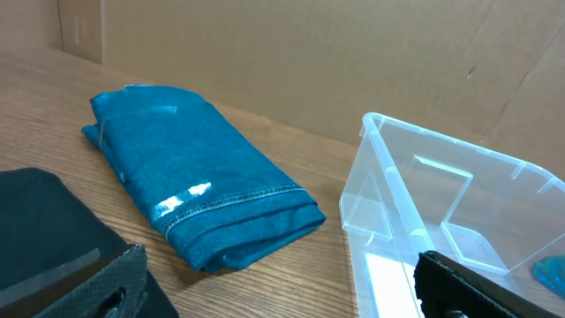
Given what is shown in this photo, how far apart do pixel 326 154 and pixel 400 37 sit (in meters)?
0.252

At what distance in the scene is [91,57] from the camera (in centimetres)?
59.7

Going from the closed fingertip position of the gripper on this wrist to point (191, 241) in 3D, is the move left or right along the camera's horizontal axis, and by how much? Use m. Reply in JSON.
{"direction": "left", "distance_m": 0.078}

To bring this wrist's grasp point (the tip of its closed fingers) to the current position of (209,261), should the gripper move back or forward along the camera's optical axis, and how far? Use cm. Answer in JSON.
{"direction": "forward", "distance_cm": 16.0}

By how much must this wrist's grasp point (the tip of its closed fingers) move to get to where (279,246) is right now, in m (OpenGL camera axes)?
(-0.004, -0.061, -0.221)

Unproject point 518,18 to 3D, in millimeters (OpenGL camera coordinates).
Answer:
(408, 245, -494)

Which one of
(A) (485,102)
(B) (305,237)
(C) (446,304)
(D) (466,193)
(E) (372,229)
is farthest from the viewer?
(A) (485,102)

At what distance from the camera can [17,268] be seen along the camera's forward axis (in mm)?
186

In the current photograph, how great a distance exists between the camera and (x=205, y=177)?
31.3 centimetres

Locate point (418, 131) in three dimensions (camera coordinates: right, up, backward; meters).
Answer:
(0.181, 0.039, -0.386)

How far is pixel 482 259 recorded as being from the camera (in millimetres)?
407

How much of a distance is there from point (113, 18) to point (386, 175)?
1.951ft

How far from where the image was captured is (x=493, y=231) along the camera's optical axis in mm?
432

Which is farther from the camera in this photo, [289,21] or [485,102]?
[485,102]

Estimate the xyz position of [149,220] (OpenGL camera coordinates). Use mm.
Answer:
(-130, -58, -276)

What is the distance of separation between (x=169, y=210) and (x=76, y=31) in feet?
1.744

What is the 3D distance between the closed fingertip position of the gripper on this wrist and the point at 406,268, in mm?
150

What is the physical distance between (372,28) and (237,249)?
45.7cm

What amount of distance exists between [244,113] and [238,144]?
9.00 inches

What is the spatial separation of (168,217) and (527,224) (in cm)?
46.1

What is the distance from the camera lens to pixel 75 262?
0.657 ft

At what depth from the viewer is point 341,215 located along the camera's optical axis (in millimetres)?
398

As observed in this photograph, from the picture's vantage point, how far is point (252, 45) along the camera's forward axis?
0.552 meters

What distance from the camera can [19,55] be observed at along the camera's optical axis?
1.741 feet

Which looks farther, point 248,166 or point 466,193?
point 466,193

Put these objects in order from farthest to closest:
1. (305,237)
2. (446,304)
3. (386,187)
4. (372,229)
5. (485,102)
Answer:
(485,102) > (305,237) > (372,229) > (386,187) > (446,304)

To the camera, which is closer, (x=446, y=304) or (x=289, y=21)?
(x=446, y=304)
